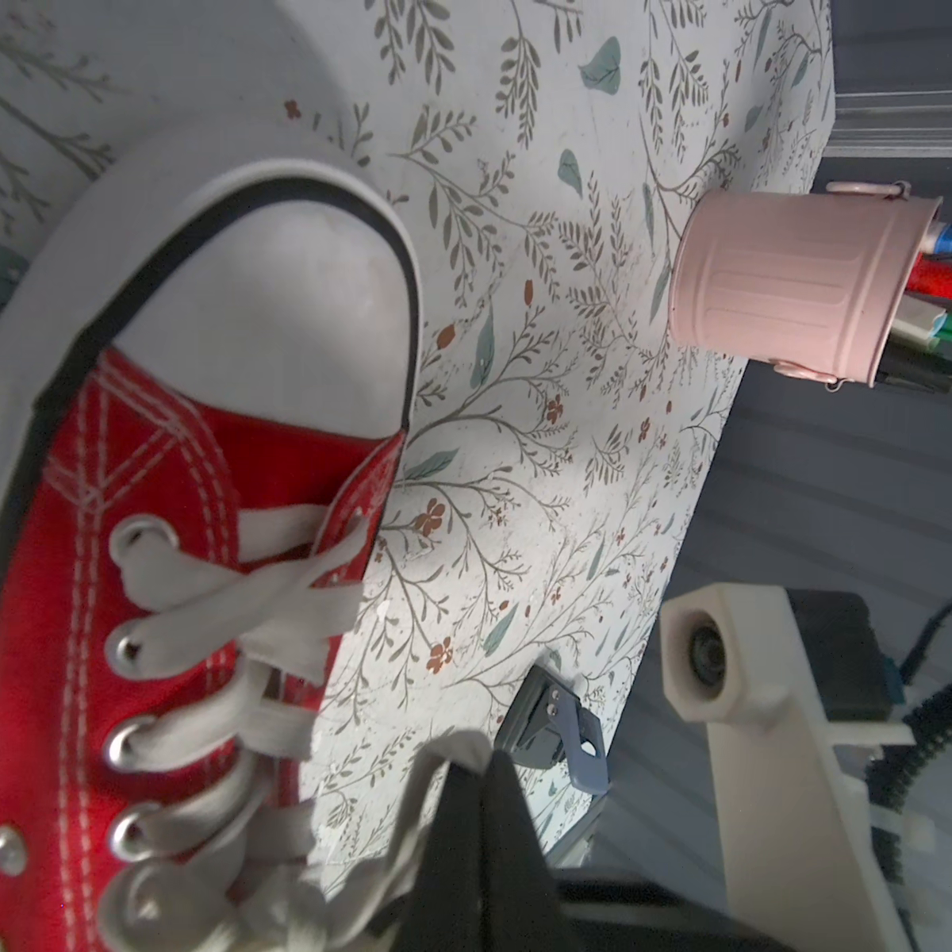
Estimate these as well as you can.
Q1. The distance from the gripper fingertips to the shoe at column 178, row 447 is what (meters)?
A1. 0.074

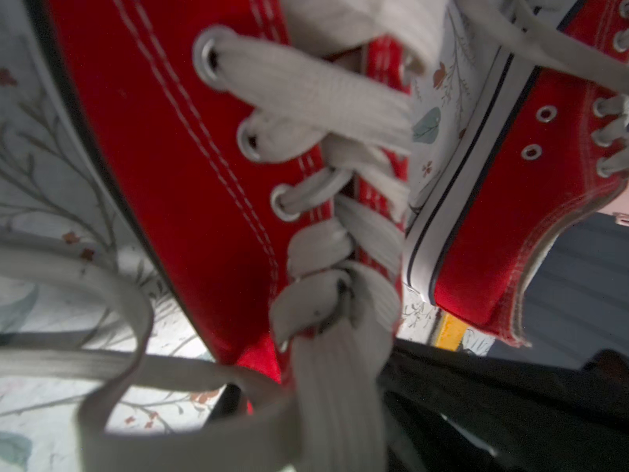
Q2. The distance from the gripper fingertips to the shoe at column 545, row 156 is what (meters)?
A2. 0.173

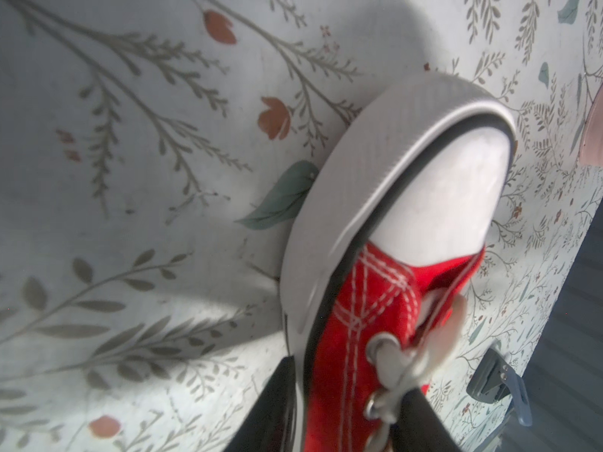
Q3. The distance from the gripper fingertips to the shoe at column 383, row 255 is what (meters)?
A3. 0.049

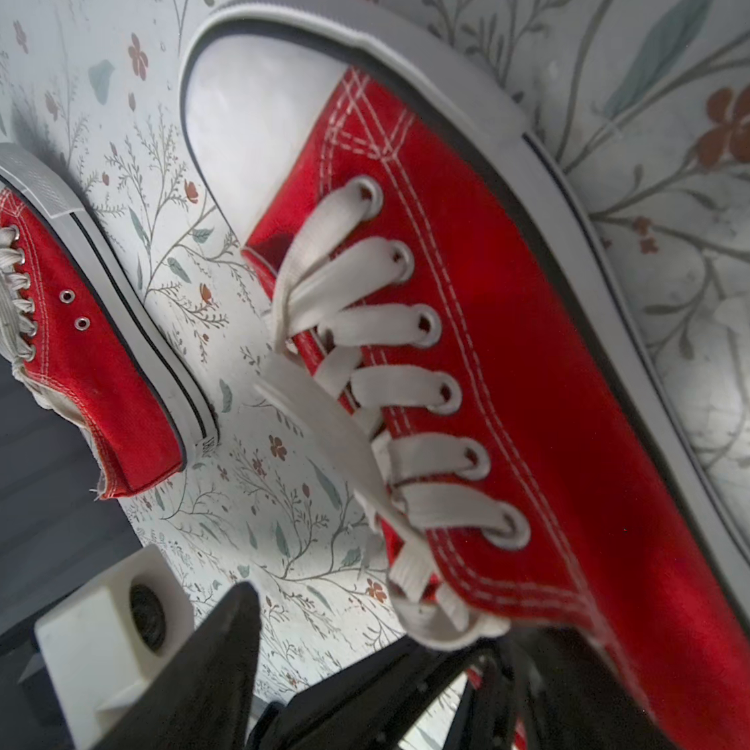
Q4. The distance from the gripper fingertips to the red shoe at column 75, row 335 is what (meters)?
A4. 0.274

